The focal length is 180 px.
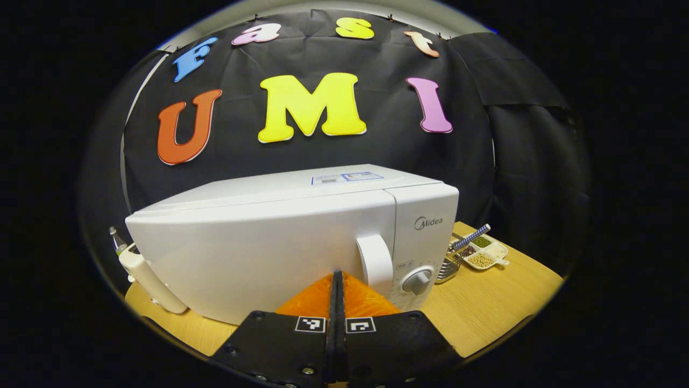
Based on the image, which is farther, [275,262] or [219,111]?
[219,111]

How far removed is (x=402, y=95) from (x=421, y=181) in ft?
1.81

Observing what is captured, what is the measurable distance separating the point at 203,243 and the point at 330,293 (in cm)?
11.2

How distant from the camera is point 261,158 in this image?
1.551 feet

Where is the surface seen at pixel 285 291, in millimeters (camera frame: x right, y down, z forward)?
(-51, 96, 128)

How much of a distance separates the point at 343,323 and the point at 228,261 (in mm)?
108

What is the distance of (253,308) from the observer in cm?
13.1

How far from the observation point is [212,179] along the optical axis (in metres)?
0.43

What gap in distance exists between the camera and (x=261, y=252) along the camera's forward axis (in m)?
0.11

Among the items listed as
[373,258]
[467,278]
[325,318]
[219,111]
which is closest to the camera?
[325,318]

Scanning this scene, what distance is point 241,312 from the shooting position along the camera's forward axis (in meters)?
0.13

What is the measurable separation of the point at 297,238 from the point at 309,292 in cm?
4.5

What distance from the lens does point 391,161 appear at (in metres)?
0.54

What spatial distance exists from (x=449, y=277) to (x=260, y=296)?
34.2 cm

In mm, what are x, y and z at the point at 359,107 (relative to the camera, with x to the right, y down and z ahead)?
(57, -337, 497)

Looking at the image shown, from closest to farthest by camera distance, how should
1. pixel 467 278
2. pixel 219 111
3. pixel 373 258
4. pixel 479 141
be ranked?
pixel 373 258 < pixel 467 278 < pixel 219 111 < pixel 479 141

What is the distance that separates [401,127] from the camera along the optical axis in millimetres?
525

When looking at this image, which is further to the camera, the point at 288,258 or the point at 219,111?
the point at 219,111

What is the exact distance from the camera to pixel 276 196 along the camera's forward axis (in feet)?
0.45

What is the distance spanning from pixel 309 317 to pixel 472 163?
2.538 feet

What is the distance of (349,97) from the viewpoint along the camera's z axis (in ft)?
1.58

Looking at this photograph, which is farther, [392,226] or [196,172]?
[196,172]

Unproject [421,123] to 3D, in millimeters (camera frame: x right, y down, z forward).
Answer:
(286, -302, 523)
